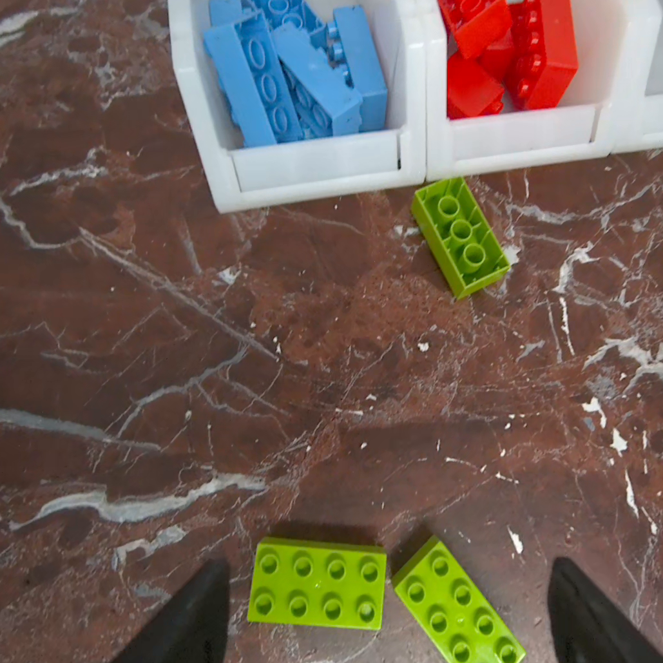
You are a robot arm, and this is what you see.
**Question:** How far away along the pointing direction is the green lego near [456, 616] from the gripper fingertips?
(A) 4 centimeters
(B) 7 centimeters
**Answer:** B

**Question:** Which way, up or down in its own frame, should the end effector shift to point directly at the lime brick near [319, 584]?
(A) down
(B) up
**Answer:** A

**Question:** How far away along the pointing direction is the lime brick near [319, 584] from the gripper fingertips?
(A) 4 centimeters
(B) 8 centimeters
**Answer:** B

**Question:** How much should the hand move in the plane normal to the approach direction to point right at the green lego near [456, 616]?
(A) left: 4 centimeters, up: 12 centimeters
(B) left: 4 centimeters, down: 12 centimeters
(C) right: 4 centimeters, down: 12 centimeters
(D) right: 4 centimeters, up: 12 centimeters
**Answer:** C

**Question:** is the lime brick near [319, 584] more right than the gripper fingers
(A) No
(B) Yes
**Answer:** A

